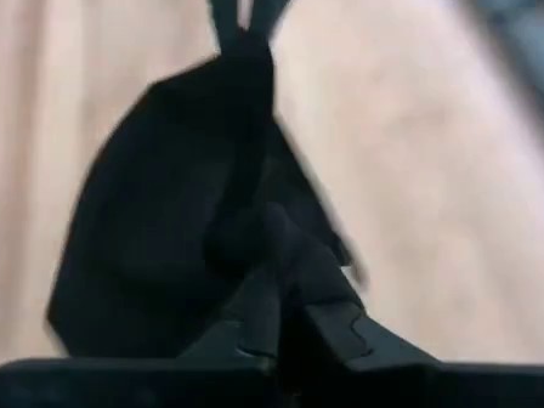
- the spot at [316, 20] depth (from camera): 486 mm
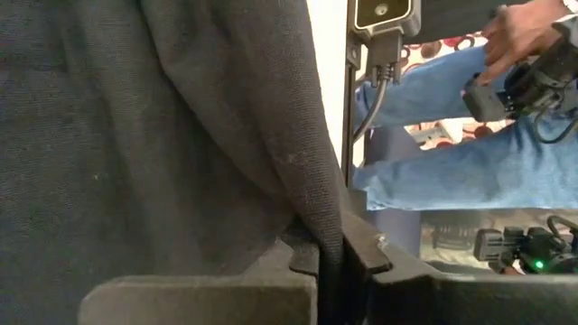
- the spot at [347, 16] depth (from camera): 250 mm
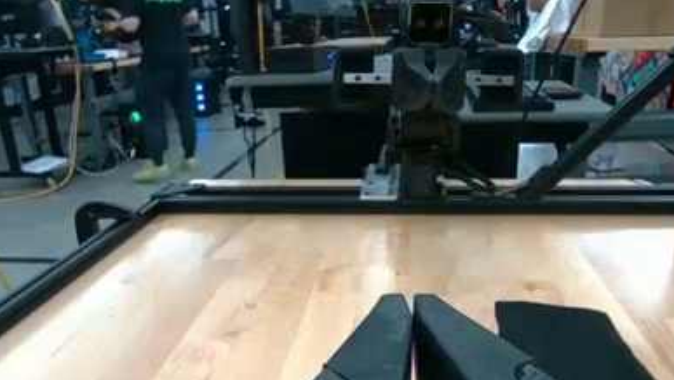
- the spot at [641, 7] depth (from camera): 1879 mm
